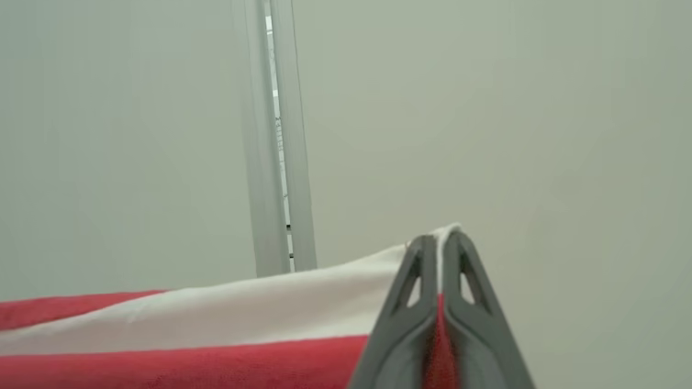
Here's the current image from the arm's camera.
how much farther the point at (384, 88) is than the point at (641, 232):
8.9 centimeters
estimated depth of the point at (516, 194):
42.8 centimeters
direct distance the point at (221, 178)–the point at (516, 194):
33.4 centimeters
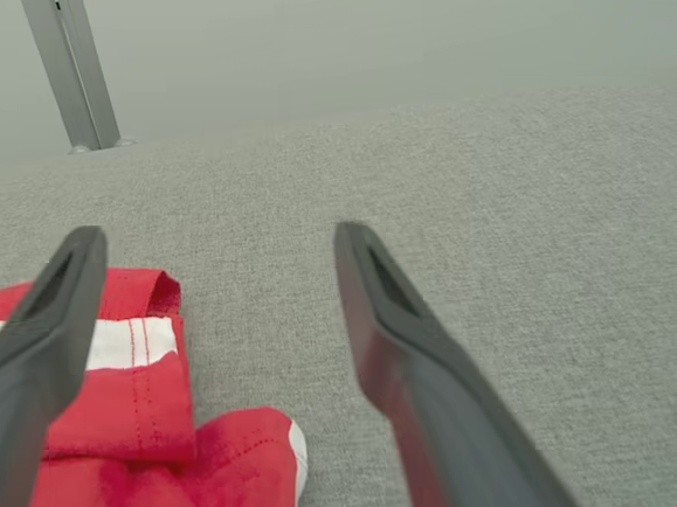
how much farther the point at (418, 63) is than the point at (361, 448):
52.1 centimeters
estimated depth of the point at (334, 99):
74.7 centimeters
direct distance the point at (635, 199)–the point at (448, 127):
12.5 centimeters
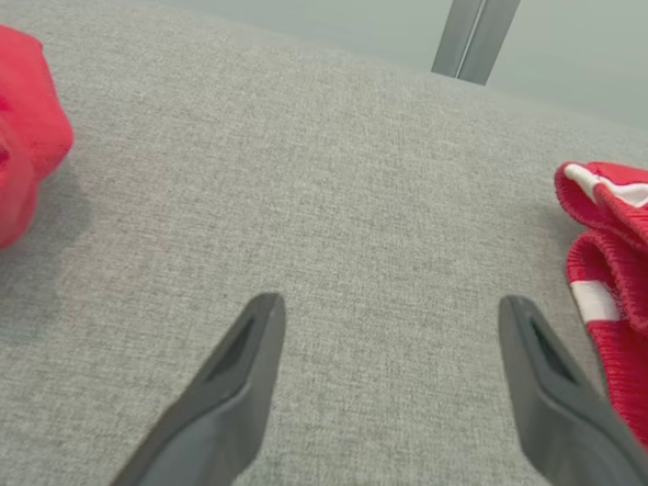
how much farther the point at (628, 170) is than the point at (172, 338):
5.4 centimeters
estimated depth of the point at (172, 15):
34.0 centimeters
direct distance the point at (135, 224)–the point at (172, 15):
19.9 centimeters
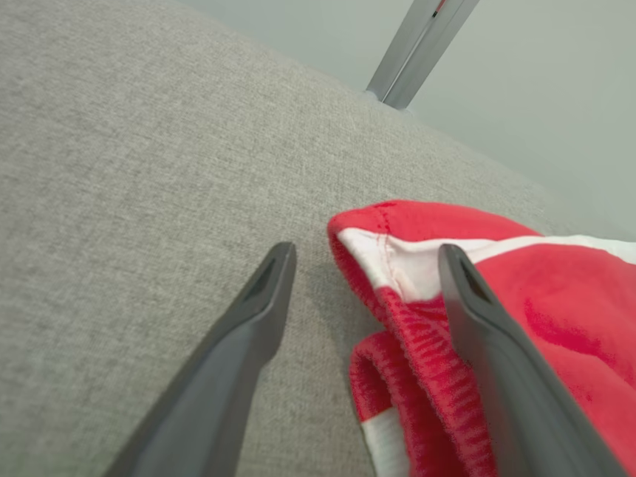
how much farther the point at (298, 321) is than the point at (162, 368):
2.1 centimeters
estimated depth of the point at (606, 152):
55.8 centimeters
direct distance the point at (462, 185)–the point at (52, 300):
19.9 centimeters
